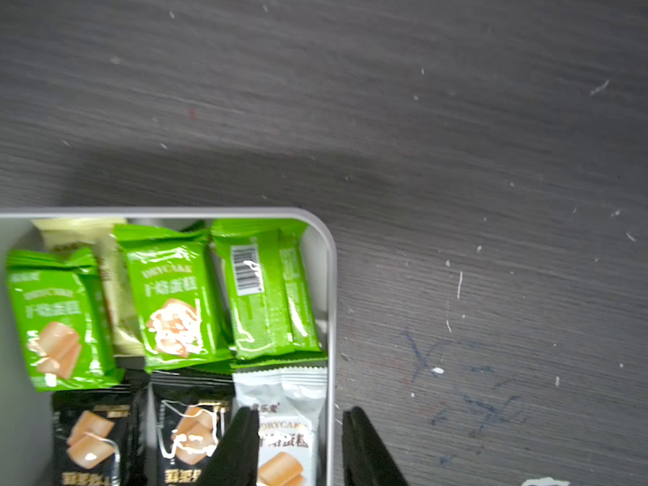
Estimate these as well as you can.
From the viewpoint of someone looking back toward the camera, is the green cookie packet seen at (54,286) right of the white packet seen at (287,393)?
yes
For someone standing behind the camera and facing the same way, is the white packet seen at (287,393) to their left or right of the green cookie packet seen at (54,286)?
right
